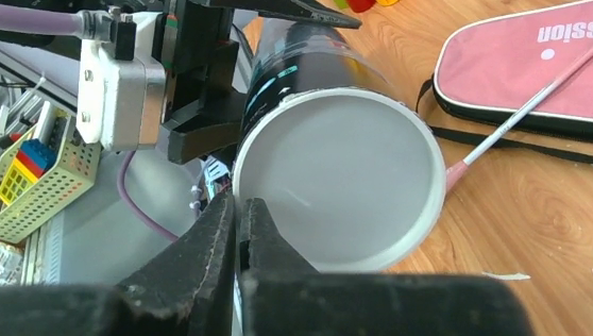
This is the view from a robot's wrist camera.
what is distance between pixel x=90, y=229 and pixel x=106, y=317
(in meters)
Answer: 0.802m.
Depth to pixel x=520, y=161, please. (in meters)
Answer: 0.394m.
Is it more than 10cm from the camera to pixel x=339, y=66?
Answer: Yes.
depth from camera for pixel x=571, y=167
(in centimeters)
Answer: 36.9cm.
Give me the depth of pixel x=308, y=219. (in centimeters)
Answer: 15.1cm.
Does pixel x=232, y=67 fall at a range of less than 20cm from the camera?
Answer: No.
